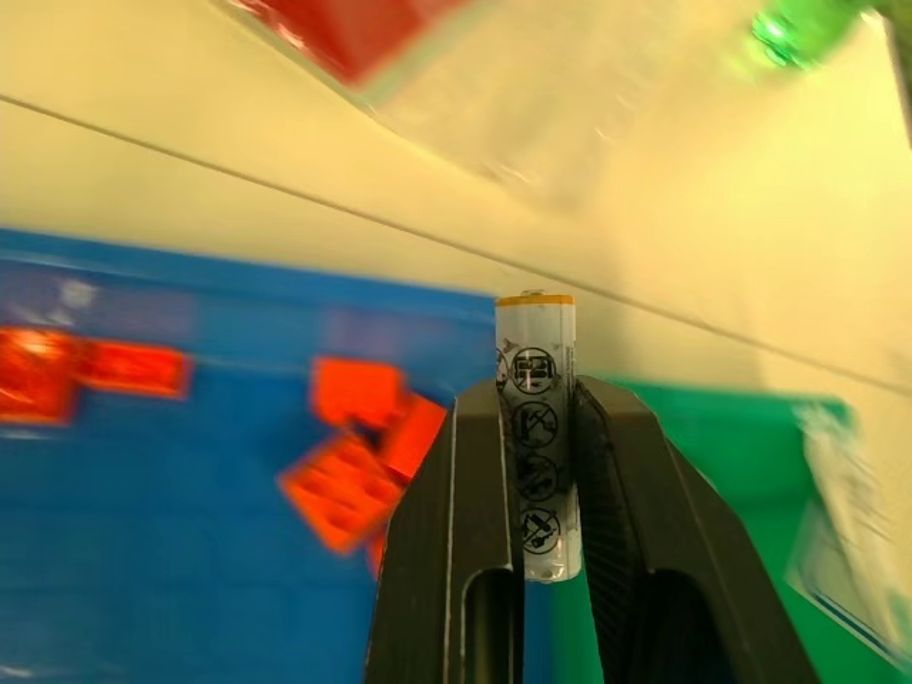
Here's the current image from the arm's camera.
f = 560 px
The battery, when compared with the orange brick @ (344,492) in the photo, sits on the right.
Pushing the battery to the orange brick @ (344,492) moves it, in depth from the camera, farther
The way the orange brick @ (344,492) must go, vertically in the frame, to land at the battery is up.
